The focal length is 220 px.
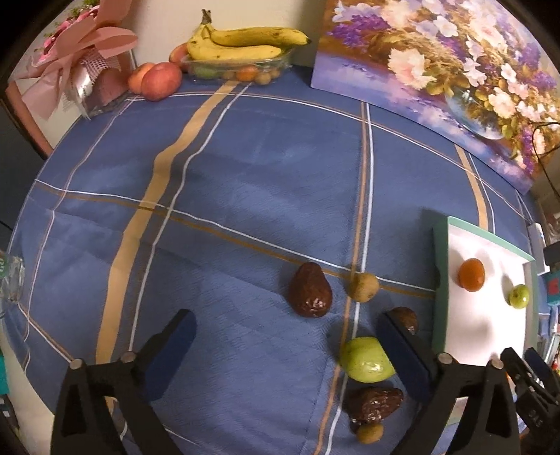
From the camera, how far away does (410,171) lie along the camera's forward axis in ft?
0.79

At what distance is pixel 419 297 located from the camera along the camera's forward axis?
17.9cm

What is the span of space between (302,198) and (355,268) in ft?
0.28

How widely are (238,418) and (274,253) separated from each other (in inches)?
6.02

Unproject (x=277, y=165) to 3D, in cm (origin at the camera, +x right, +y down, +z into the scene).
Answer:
(-0.2, -6.7, 22.9)

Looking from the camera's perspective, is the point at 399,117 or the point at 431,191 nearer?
the point at 431,191

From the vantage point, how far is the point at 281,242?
0.20m

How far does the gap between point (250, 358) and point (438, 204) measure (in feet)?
0.90

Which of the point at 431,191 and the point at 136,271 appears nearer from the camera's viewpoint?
the point at 136,271

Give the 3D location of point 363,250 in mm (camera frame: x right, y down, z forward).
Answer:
(80, 22, 196)

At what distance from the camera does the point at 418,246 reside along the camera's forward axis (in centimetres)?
20.1

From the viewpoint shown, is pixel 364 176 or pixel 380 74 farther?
pixel 380 74

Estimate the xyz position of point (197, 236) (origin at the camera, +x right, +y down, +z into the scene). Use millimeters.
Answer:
(-77, 7, 193)

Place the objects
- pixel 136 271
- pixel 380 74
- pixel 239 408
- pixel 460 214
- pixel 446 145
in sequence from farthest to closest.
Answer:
pixel 446 145 > pixel 380 74 > pixel 460 214 > pixel 136 271 > pixel 239 408

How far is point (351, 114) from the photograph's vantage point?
0.28 m

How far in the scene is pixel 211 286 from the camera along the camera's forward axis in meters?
0.17

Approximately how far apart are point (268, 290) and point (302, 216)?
0.250ft

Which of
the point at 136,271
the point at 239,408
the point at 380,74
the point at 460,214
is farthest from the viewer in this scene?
the point at 380,74

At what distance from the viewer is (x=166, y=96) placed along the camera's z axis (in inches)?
11.44

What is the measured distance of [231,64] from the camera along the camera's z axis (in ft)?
0.89

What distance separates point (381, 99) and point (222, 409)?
46.0 cm

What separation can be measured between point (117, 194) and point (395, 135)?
1.267ft

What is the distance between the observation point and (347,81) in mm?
285
